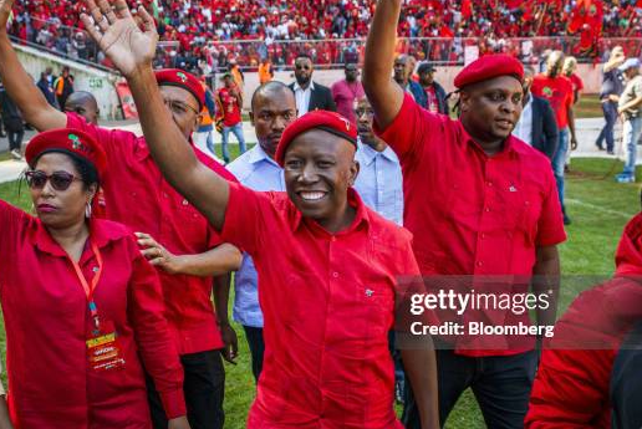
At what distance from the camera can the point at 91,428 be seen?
252cm

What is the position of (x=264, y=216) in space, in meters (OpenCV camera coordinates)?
(-0.19, 0.01, 2.32)

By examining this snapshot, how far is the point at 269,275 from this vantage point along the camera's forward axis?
233 cm

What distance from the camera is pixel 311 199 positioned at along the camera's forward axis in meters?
2.30

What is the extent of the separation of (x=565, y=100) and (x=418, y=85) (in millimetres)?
2230

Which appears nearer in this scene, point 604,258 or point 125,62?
point 125,62

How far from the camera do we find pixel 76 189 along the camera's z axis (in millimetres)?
2640

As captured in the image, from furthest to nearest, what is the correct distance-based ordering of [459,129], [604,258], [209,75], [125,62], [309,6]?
[309,6] → [209,75] → [604,258] → [459,129] → [125,62]

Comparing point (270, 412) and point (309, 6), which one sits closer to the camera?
point (270, 412)

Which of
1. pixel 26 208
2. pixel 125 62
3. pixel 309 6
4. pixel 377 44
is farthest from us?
pixel 309 6

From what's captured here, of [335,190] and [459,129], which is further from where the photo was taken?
[459,129]

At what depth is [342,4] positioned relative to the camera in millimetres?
33747

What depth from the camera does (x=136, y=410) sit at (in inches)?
103

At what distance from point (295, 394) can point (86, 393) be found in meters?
0.79

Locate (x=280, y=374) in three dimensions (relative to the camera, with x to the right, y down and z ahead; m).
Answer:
(-0.14, 0.55, 2.33)

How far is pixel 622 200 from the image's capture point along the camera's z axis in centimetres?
1058

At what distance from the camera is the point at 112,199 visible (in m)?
3.14

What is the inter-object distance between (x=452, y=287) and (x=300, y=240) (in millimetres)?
933

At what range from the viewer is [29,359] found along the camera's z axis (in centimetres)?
248

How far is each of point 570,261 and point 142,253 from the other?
19.6 feet

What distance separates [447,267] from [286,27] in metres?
28.4

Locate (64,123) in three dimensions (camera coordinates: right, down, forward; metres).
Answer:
(-1.19, -0.42, 3.19)

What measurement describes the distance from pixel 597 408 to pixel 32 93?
2.70 m
